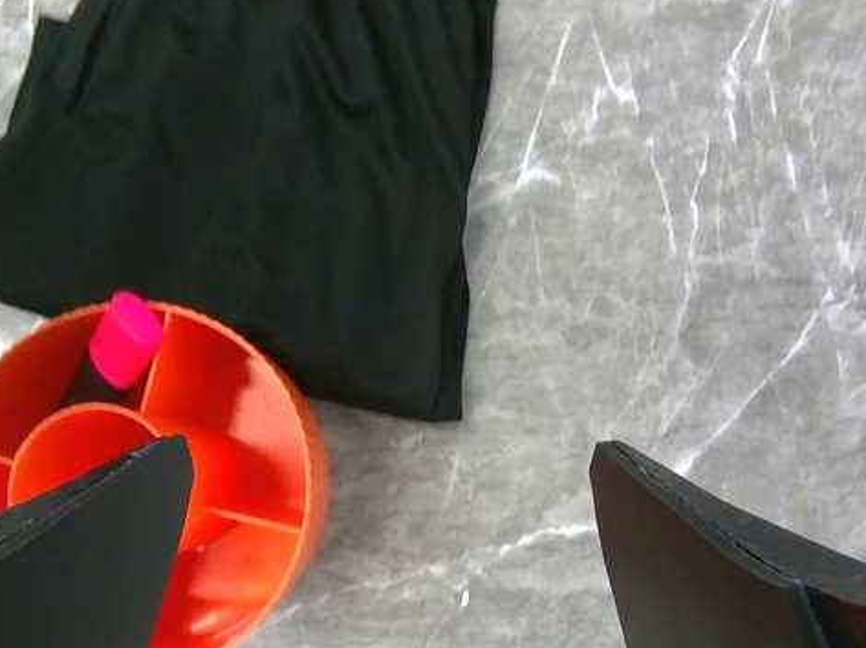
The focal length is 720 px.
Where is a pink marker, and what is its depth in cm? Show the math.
Pixel: (130, 334)
Endpoints: (89, 346), (143, 373)
Size in pixels = √((143 - 89)² + (373 - 346)²) = 60 px
Actual size ≈ 2.3 cm
Depth = focal length × actual size / size in pixels = 720 × 2.3 / 60 = 27.6 cm
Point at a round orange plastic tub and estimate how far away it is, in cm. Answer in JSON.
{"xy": [211, 390], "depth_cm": 35.1}
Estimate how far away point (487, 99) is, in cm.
39.6
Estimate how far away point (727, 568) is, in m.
0.084
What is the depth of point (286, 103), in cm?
36.6
